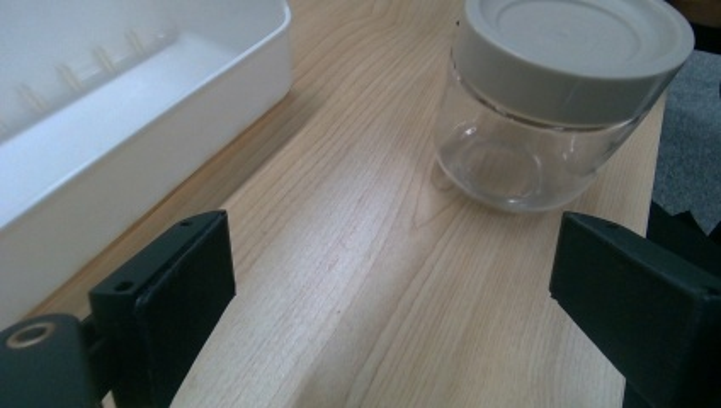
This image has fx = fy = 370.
### Work out whether the point at 495,24 or the point at 497,208 is the more distant one. Format: JSON
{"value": "point at 497,208"}

### Straight-line distance, the point at 398,136 to the point at 473,308, in m? Roughly is fine. Format: JSON
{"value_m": 0.11}

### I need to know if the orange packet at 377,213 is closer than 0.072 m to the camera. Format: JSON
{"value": null}

### Any jar in view? Format: JSON
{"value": true}

